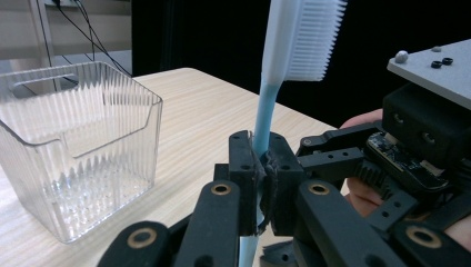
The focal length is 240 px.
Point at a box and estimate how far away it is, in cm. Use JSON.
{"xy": [79, 130], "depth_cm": 24.9}
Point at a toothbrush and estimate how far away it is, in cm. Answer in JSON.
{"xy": [304, 20], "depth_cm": 7.2}
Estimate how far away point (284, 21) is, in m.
0.07
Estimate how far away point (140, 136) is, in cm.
21.2
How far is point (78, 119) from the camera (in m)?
0.24
